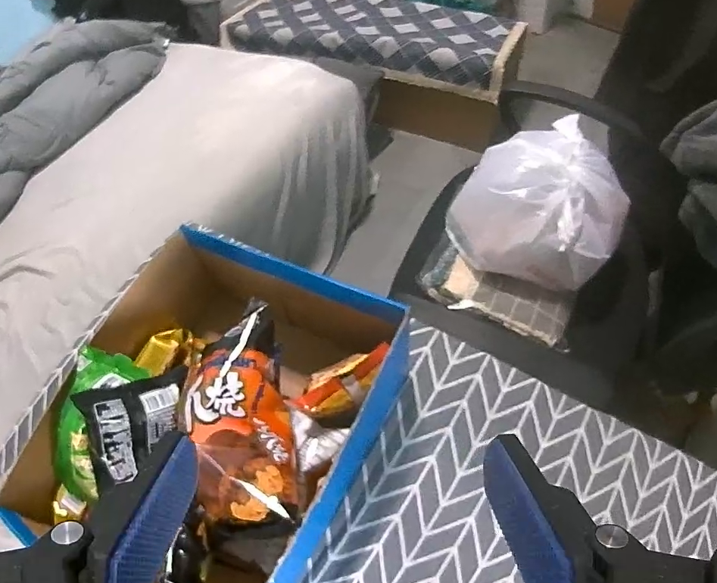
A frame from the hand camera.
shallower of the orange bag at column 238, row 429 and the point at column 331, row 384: orange bag at column 238, row 429
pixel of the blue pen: not in frame
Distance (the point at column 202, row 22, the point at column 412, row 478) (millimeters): 2042
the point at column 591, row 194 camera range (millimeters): 610
